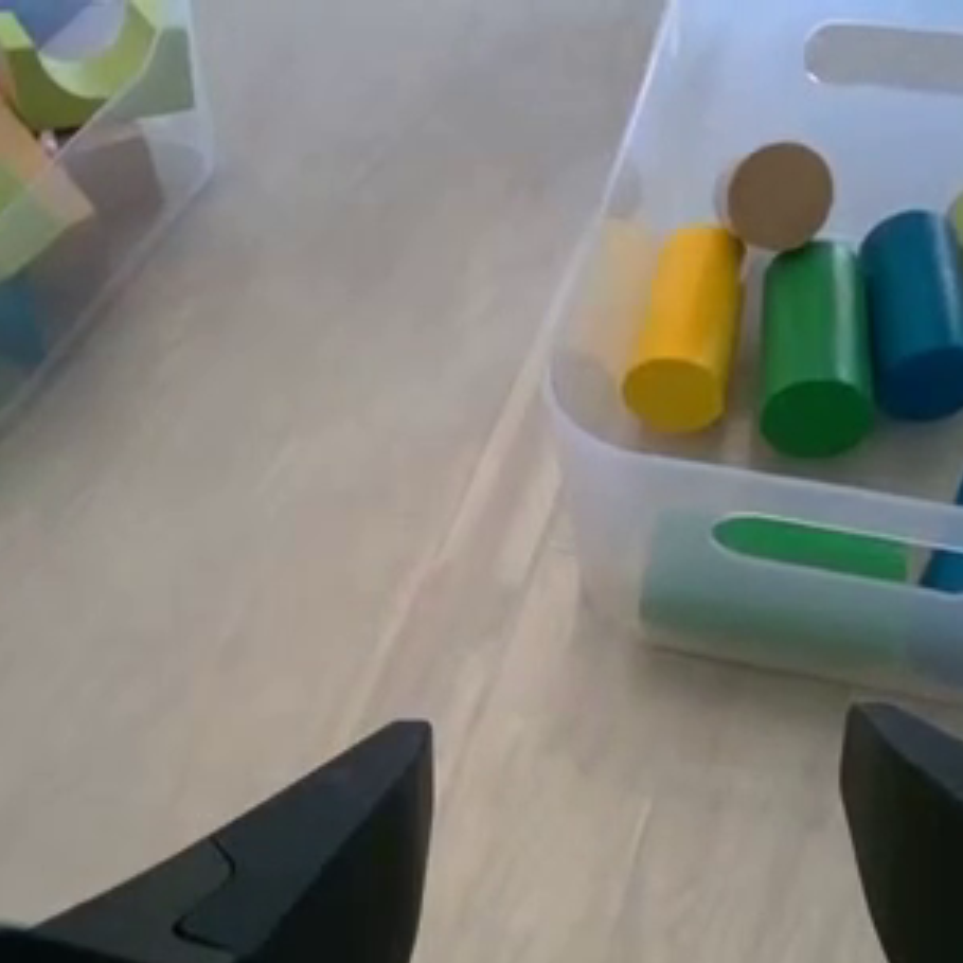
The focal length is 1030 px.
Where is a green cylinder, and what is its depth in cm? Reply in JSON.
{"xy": [812, 297], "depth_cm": 29.1}
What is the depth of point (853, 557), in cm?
22.8
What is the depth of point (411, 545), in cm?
29.2
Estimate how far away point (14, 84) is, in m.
0.340
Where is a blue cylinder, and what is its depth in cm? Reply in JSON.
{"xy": [920, 290], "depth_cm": 28.9}
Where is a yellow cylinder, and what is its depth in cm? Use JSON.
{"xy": [678, 370], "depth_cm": 28.5}
